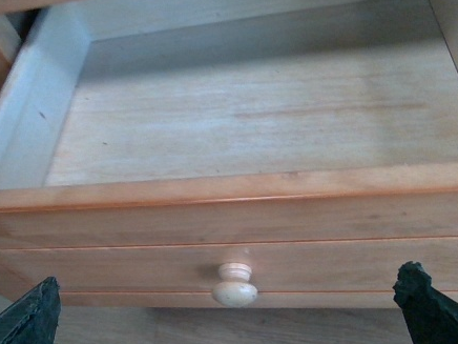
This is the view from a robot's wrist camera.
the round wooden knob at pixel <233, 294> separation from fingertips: 4.8 inches.
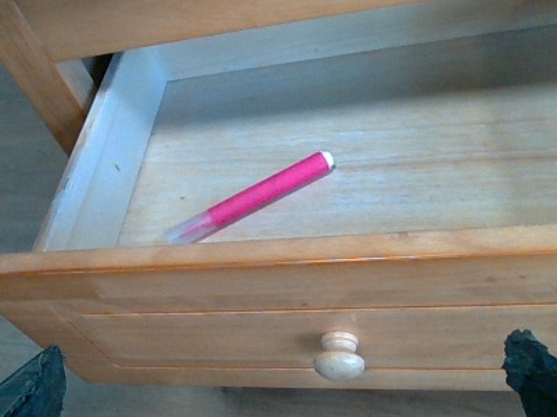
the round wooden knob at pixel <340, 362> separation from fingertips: 7.0 inches.
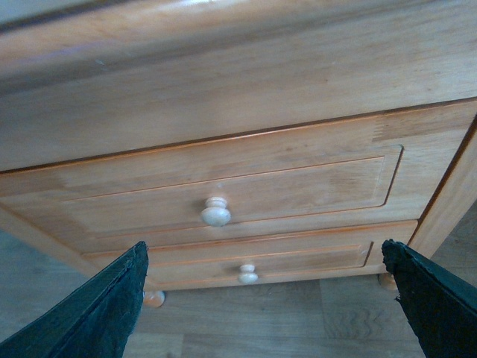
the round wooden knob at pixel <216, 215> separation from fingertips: 5.6 inches.
